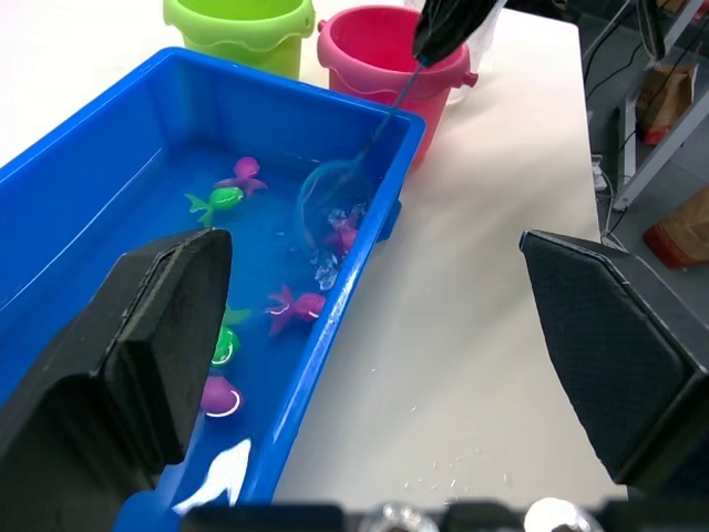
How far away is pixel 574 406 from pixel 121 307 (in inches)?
3.02

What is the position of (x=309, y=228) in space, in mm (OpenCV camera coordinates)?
(-27, -24, 273)

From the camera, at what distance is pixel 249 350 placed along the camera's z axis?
218mm

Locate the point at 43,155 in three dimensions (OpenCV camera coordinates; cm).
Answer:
(-15.3, -5.6, 21.4)

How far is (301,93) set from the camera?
0.273 m

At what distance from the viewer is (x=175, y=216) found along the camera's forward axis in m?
0.276

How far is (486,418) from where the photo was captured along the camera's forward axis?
8.71 inches

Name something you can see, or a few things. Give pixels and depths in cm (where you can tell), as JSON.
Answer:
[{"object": "pink fish", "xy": [343, 234], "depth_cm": 26.9}, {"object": "net hoop", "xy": [332, 200]}]

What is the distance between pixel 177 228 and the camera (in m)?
0.270

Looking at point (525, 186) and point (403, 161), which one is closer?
point (403, 161)

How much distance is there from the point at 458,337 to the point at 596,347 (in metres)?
0.183

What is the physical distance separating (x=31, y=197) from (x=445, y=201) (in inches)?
10.15

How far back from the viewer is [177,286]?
0.214 feet

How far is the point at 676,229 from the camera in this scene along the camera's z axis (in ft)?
4.104

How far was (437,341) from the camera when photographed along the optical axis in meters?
0.247

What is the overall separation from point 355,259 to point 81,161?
0.167 metres

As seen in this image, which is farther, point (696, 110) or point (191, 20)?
point (696, 110)

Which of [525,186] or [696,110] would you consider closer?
[525,186]
